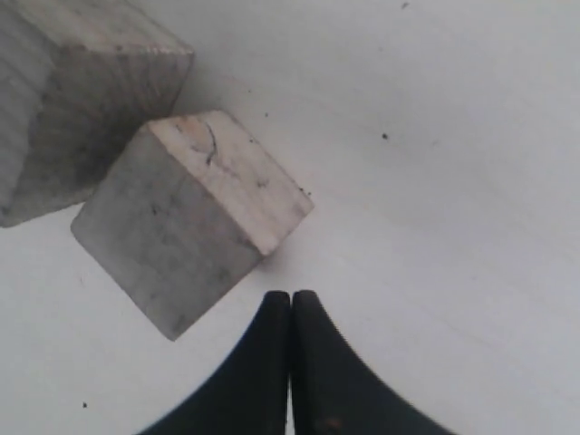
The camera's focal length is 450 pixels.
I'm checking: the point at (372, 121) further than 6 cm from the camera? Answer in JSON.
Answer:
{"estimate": true}
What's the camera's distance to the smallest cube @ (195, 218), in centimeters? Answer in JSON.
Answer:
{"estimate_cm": 9.7}
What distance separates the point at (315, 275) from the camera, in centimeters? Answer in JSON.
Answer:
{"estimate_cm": 13.6}
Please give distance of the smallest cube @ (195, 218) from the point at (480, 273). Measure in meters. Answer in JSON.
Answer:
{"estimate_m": 0.076}
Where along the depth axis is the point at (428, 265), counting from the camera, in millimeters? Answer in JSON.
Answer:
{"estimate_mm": 123}
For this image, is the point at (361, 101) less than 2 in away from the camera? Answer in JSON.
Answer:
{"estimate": false}
